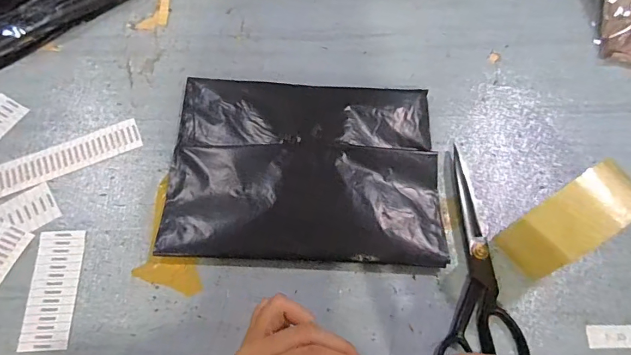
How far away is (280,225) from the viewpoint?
42.2 centimetres

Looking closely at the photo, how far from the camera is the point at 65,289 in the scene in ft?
1.319

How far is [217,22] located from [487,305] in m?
0.444

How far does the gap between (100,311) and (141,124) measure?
0.654 ft

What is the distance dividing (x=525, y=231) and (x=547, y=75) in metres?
0.252

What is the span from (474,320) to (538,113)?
0.253 metres

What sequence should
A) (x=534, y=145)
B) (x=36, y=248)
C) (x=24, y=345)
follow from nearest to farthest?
1. (x=24, y=345)
2. (x=36, y=248)
3. (x=534, y=145)

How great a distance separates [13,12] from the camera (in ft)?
1.639

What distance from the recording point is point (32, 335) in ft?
1.268

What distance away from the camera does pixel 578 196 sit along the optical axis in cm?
33.1

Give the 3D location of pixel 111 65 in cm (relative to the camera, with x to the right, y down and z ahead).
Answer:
(-24.1, -13.3, 50.6)

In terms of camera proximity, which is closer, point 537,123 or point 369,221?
point 369,221

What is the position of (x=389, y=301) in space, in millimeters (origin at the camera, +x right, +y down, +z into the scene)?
(70, 118, 406)

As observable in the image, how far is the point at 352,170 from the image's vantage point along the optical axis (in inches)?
17.08

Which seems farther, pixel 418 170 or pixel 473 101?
pixel 473 101

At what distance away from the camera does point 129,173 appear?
0.453m

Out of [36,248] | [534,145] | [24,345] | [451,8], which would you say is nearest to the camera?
[24,345]

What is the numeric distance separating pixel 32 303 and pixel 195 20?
361 millimetres

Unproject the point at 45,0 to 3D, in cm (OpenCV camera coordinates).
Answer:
(-32.1, -21.1, 50.7)

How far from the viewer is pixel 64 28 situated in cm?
51.4

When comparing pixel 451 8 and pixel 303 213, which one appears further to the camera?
pixel 451 8

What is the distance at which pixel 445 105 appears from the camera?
49.1cm

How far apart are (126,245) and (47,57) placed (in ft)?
0.844
